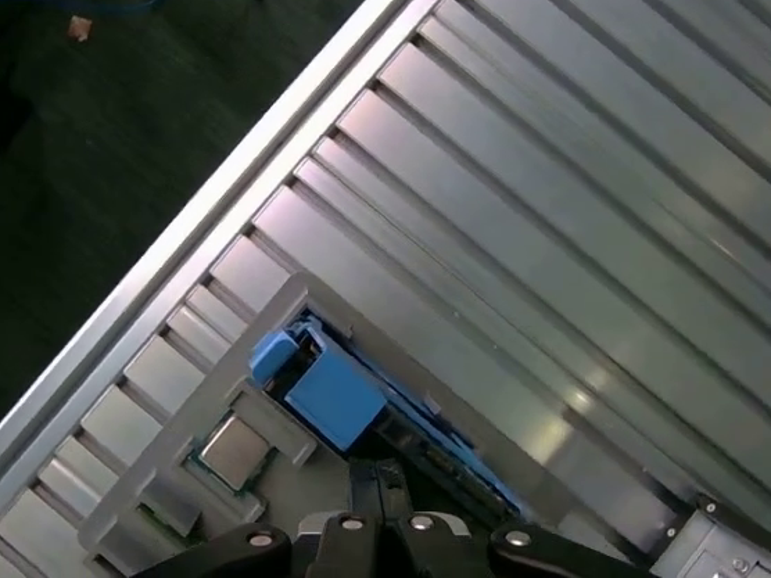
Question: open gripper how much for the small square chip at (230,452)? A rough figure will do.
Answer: around 3 centimetres

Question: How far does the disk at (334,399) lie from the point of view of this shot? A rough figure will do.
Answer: around 17 centimetres

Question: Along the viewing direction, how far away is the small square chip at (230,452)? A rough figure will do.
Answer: around 31 centimetres

